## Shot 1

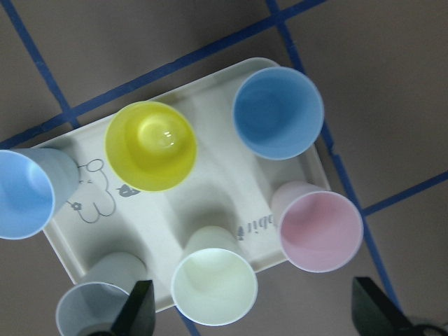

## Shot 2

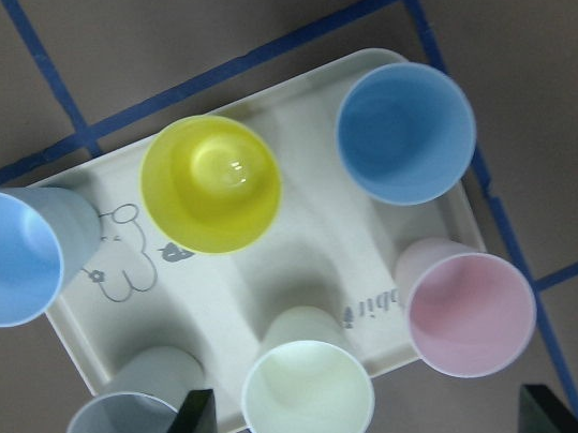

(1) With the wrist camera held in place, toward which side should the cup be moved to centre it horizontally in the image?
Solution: right
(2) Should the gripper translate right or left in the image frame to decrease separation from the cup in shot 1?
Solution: left
